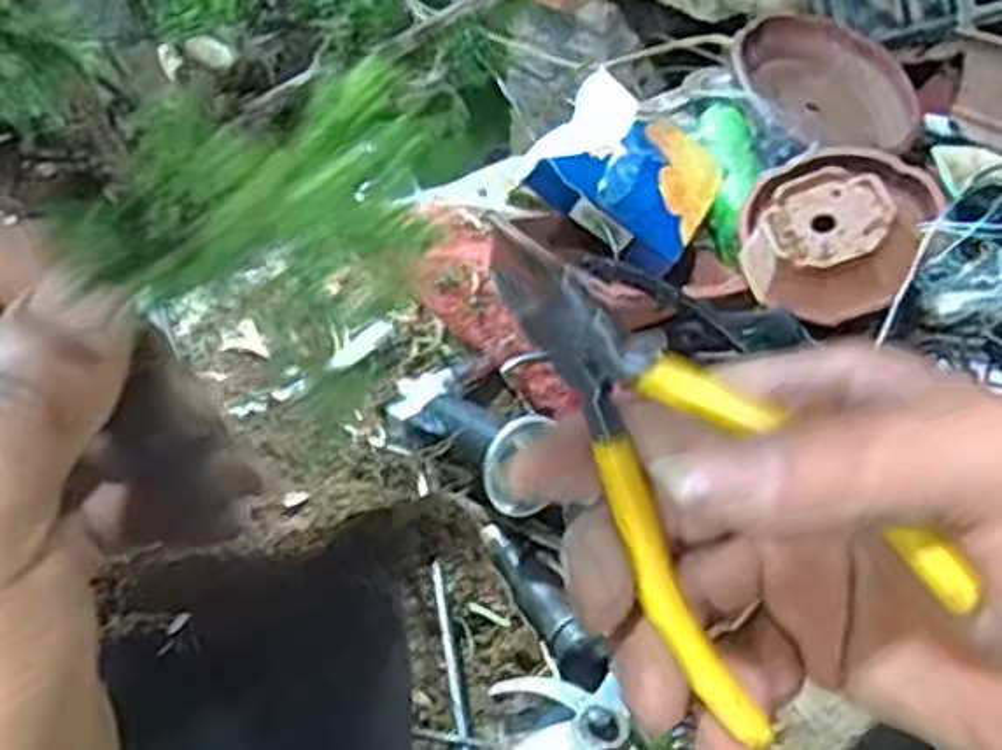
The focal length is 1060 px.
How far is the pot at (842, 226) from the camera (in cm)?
66.6
